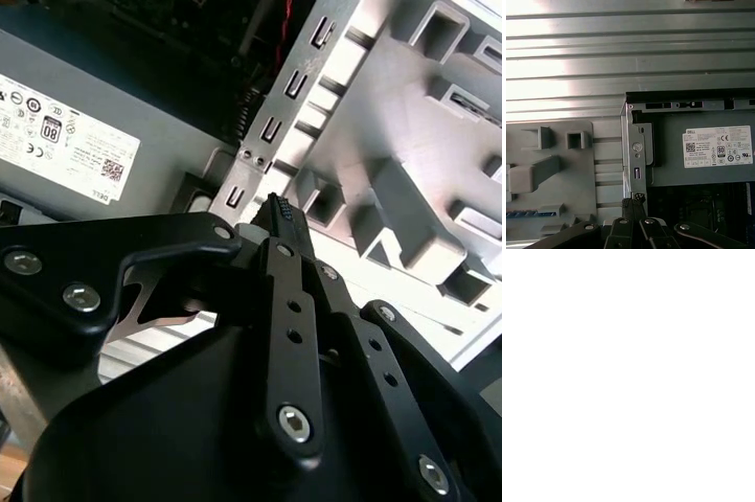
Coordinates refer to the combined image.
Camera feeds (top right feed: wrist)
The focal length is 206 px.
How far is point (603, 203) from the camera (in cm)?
37.6
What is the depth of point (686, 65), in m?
0.39
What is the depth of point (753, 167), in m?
0.23
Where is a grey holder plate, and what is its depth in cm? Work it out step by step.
Location: (576, 171)
Edge pixels: (527, 123), (534, 238)
Apparent size = sqrt((534 - 527)^2 + (238 - 123)^2) = 115 px
Real size: about 20.7 cm
Depth = focal length * real size / apparent size = 206 * 20.7 / 115 = 37.1 cm
